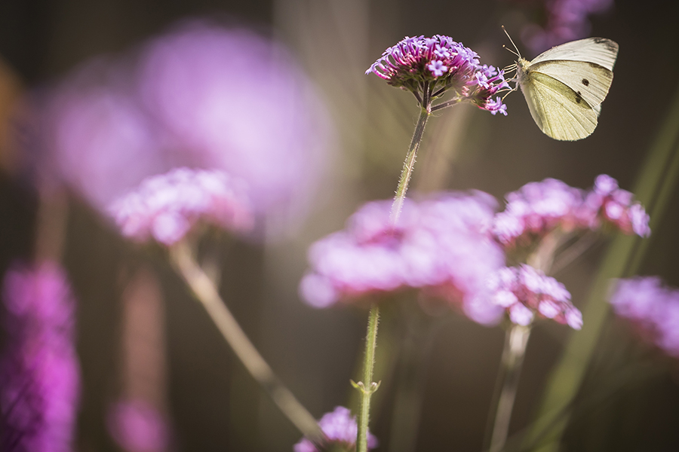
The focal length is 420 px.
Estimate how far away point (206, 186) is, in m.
0.130
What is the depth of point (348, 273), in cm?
11.1
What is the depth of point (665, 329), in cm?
12.4
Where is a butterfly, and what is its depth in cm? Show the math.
Position in the image: (568, 86)
Opposite edges: (540, 129), (600, 38)
Size in pixels = √((600 − 540)² + (129 − 38)²) = 109 px
Actual size ≈ 2.9 cm
Distance from the camera = focal length × actual size ÷ size in pixels = 420 × 2.9 ÷ 109 = 11.2 cm
